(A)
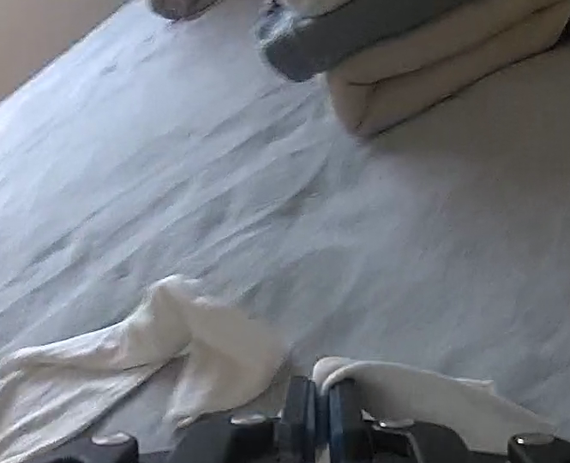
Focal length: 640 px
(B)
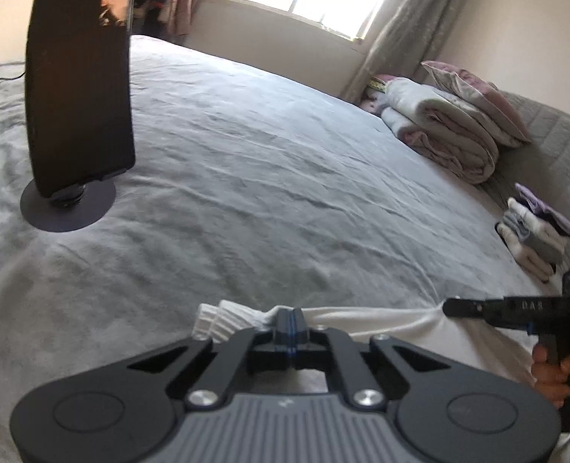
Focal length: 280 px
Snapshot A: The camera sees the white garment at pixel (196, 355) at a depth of 35.2cm.
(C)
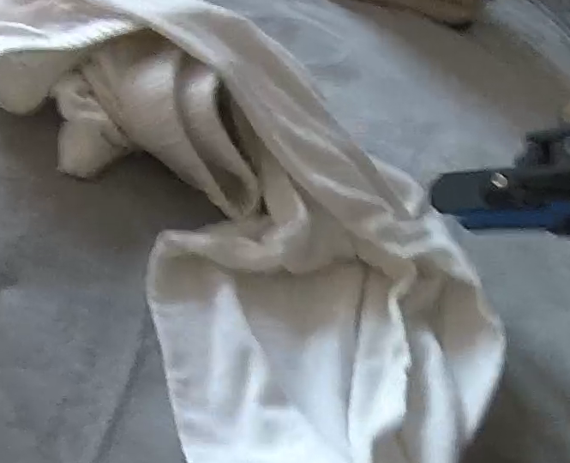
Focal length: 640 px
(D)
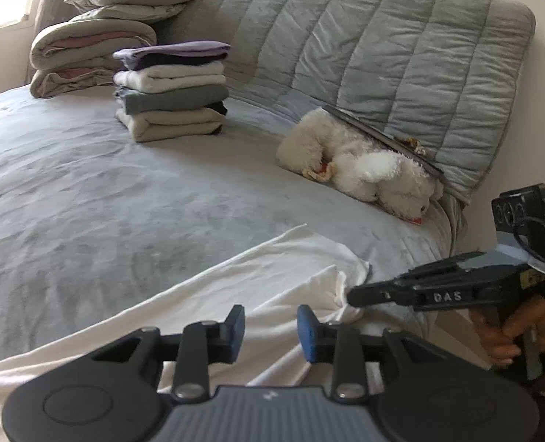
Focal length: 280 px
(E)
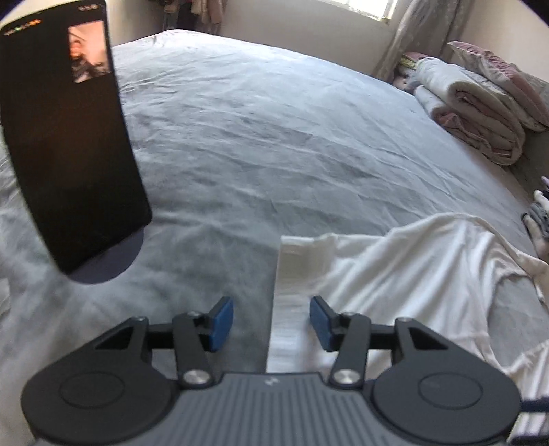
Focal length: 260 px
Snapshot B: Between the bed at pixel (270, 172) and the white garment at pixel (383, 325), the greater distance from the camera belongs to the bed.
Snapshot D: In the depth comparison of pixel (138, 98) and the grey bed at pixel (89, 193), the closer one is the grey bed at pixel (89, 193).
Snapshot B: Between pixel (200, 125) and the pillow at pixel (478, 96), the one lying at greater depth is the pillow at pixel (478, 96).
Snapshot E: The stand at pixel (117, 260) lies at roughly 17.5cm from the camera.
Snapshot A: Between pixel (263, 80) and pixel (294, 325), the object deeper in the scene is pixel (263, 80).
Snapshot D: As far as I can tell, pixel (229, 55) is 77.3cm from the camera.
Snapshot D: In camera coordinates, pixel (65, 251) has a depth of 20.7cm.
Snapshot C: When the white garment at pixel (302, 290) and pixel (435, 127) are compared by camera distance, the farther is pixel (435, 127).
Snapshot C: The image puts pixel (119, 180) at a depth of 25.9cm.
